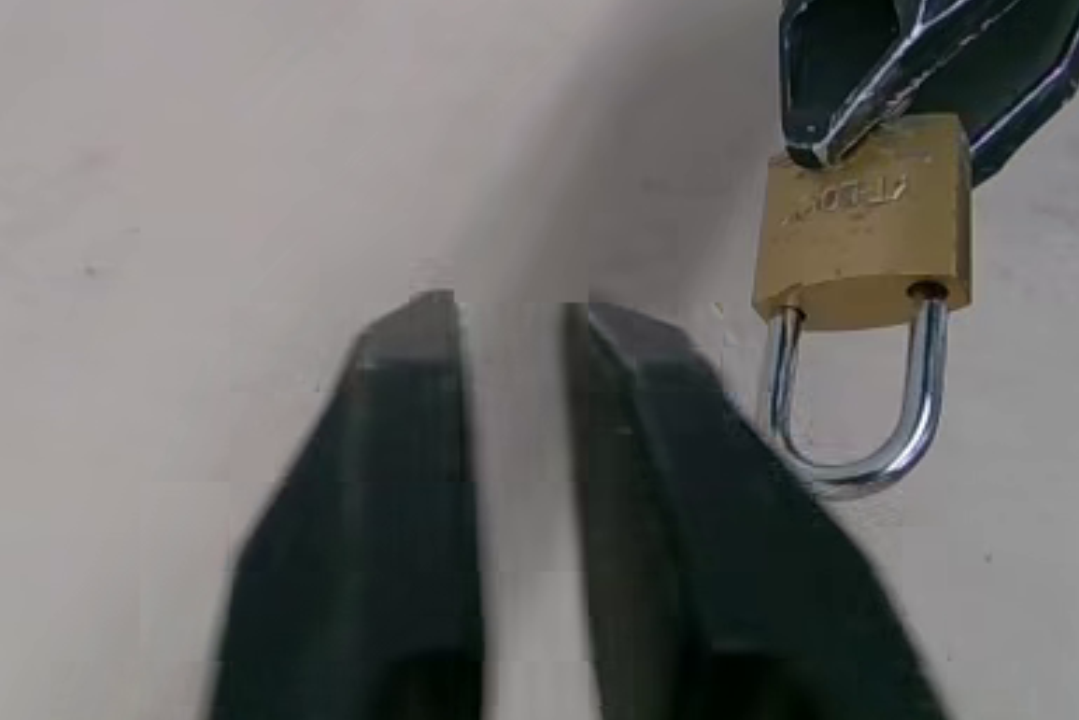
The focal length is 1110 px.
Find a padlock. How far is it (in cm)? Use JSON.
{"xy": [867, 236], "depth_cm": 12.2}
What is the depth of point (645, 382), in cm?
7.8
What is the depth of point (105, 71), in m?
0.32
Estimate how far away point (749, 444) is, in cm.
7.3
